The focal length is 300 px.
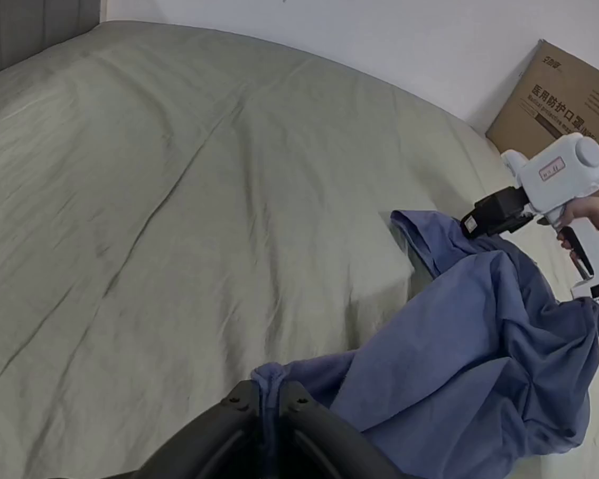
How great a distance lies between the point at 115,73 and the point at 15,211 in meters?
0.352

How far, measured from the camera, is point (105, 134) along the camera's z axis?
0.968ft

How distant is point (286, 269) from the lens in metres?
0.254

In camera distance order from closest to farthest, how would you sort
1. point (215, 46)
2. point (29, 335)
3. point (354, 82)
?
point (29, 335) < point (215, 46) < point (354, 82)

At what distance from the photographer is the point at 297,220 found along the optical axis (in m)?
0.299

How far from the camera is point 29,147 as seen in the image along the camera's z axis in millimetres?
244

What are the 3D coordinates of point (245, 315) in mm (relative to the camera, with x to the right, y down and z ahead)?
(-39, 56, 215)

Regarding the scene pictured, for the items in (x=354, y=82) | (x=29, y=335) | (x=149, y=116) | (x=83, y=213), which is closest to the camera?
(x=29, y=335)

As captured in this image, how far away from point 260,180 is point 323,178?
8.4 cm

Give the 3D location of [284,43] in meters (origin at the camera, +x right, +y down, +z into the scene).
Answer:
(-0.034, -0.651, 0.862)

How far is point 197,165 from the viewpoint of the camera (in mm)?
306

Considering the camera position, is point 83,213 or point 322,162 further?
point 322,162

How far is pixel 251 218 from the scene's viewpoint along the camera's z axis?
11.01 inches

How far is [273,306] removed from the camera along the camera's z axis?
22.7 centimetres

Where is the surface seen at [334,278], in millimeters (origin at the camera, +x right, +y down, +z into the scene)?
(32, 35, 266)

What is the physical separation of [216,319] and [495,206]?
0.361 meters

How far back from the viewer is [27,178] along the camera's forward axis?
0.717 ft

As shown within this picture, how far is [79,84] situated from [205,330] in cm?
46.6

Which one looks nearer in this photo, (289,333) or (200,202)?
(289,333)

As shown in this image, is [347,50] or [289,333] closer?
[289,333]

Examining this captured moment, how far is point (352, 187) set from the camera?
37.4 cm

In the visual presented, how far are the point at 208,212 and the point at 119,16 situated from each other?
1029mm

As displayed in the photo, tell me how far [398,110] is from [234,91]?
43.7 centimetres
